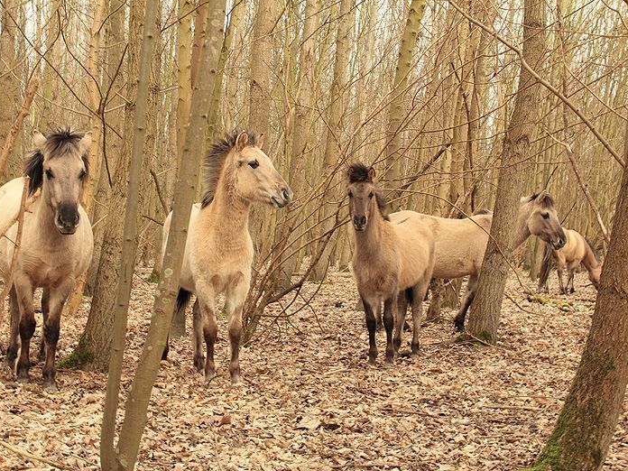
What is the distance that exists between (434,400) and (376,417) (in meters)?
0.93

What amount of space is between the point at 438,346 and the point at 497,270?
143 cm

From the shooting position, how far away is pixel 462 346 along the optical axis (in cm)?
916

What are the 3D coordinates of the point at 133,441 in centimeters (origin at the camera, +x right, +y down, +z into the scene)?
(-83, 95, 302)

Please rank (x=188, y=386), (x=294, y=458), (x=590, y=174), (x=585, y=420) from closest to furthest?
(x=585, y=420), (x=294, y=458), (x=188, y=386), (x=590, y=174)

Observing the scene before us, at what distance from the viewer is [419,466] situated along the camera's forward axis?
4.64 meters

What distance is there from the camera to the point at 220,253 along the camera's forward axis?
21.8 feet

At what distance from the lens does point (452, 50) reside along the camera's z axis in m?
7.87

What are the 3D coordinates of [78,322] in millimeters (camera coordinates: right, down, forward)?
(-3225, 1190, 8914)

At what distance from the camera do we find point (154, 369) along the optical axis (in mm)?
2981

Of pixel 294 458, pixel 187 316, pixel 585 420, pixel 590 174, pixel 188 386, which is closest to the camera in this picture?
pixel 585 420

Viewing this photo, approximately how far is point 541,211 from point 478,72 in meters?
2.92

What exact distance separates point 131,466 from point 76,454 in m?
1.41

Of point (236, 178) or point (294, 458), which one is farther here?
point (236, 178)

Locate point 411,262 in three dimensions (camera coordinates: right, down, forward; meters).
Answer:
(1.33, 0.36, 8.97)

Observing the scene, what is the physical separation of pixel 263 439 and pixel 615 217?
2975 millimetres

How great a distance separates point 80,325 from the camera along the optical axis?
878 cm

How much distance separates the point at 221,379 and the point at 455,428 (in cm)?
255

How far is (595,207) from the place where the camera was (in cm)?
448

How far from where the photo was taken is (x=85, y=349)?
6.27m

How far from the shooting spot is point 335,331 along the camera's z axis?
1036cm

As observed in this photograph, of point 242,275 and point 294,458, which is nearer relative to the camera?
point 294,458

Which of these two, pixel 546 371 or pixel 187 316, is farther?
pixel 187 316
